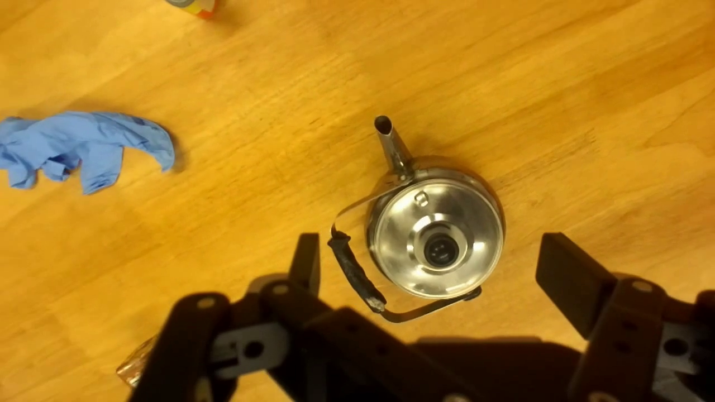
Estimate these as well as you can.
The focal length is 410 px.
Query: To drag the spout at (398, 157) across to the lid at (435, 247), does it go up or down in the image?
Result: Down
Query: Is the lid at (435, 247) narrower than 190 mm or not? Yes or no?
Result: Yes
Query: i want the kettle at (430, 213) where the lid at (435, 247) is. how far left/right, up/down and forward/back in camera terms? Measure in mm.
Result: Right 2 mm, down 24 mm, back 8 mm
